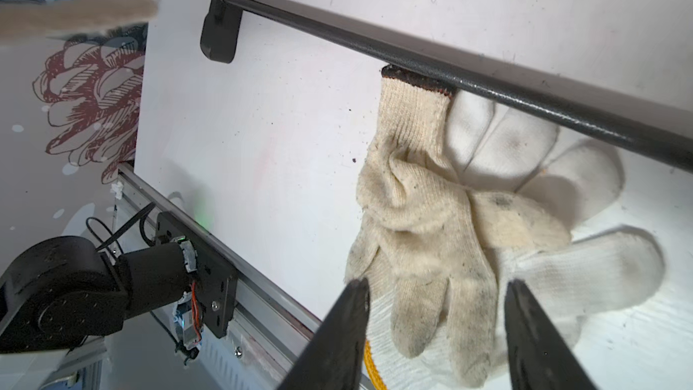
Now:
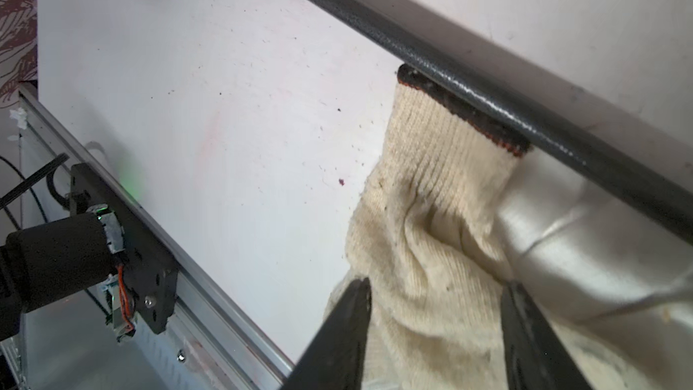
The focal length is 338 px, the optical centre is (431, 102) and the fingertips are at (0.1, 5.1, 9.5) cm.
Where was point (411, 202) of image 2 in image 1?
[394, 147]
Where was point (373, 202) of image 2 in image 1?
[373, 161]
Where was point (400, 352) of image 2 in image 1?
[392, 249]
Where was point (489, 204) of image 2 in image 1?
[439, 135]
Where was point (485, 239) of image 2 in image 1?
[438, 157]
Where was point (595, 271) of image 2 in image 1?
[503, 160]
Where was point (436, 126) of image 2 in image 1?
[406, 98]
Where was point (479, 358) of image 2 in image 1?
[438, 230]
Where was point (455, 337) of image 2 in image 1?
[422, 220]
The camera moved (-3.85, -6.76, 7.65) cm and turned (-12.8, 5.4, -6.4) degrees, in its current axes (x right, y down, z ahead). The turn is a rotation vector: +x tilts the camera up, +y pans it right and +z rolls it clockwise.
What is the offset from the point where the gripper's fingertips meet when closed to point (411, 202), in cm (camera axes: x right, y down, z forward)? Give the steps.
Match in image 1: (394, 147)
Lens distortion: small
Corrected for the turn = (394, 147) rotated by (12.8, -5.4, 6.4) degrees = (361, 65)
Disparity in y = 65 - 202 = -137 px
Pixels from centre = 65 - 102 = -37 px
Depth = (focal length * move down - pixels from centre * move ahead) / disparity = (338 * (-6.76) - (-37) * 7.65) / (-137) = (-2284.88 - (-283.05)) / (-137) = -2001.83 / (-137) = 14.6 cm
Right of the camera ~ -0.9 cm
Down from the camera ~ 4.0 cm
From the fingertips = (right, down, depth) - fingertips = (-0.9, 4.0, 14.6) - (0.1, 5.1, 9.5) = (-1.0, -1.1, 5.1) cm
If I closed now, would that point be between the fingertips? no
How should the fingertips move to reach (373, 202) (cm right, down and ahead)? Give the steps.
Match in image 1: (373, 161)
Lens distortion: small
Corrected for the turn = (373, 161) rotated by (12.8, -5.4, 6.4) degrees = (338, 77)
Disparity in y = 77 - 202 = -125 px
Pixels from centre = 77 - 102 = -25 px
Depth = (focal length * move down - pixels from centre * move ahead) / disparity = (338 * (-6.76) - (-25) * 7.65) / (-125) = (-2284.88 - (-191.25)) / (-125) = -2093.63 / (-125) = 16.7 cm
Right of the camera ~ -2.9 cm
Down from the camera ~ 4.6 cm
From the fingertips = (right, down, depth) - fingertips = (-2.9, 4.6, 16.7) - (0.1, 5.1, 9.5) = (-3.0, -0.5, 7.2) cm
If I closed now, would that point be between the fingertips? no
